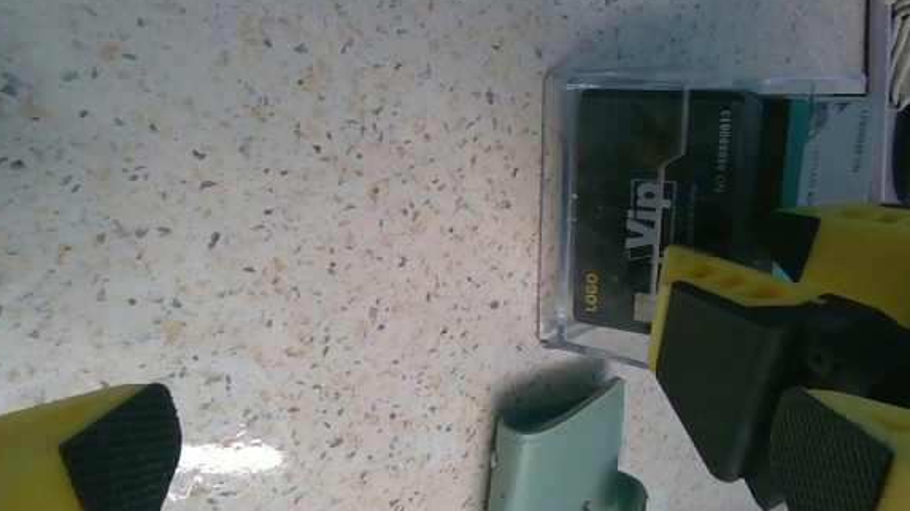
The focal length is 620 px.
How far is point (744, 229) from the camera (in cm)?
21.4
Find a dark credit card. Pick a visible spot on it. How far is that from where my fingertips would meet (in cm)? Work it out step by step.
Where the fingertips would meet: at (473, 419), depth ≈ 9.3 cm
Dark credit card: at (653, 192), depth ≈ 21.5 cm
Forward = object depth - fingertip depth = 21.5 - 9.3 = 12.2 cm
Right of the fingertips ≈ 6.4 cm
Down from the fingertips ≈ -3.4 cm
Straight-line distance = √(forward² + right² + down²) = √(12.2² + 6.4² + (-3.4)²) = 14.2 cm
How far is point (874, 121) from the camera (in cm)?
24.3
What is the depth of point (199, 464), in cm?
16.3
